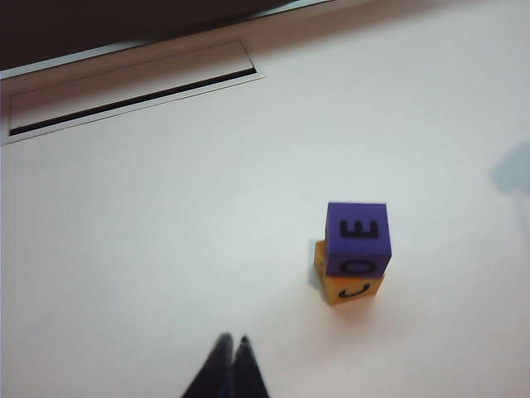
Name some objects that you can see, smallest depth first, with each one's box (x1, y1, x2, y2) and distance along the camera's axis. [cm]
purple letter cube: [325, 202, 391, 279]; 31.2 cm
orange letter cube: [314, 240, 384, 305]; 34.7 cm

